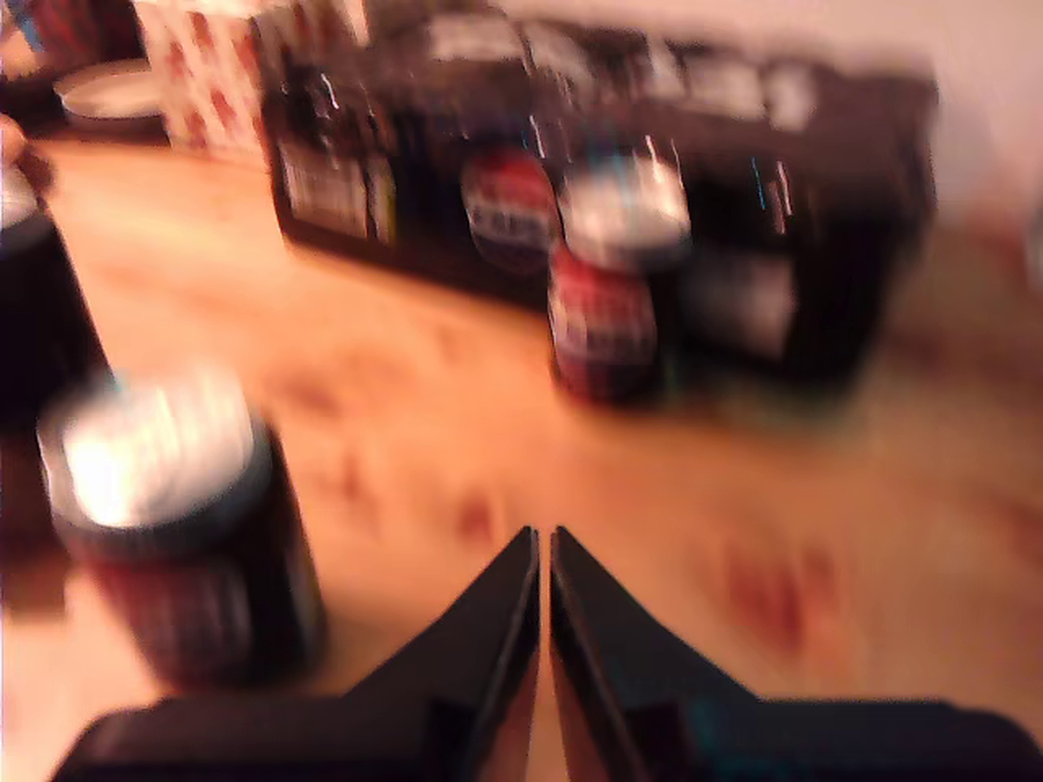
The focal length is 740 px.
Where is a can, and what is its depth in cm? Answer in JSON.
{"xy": [168, 481], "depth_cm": 19.7}
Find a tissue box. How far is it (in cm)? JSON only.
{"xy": [201, 48], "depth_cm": 57.8}
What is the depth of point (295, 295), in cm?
47.8
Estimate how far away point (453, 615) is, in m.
0.096
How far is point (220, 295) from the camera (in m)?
0.475
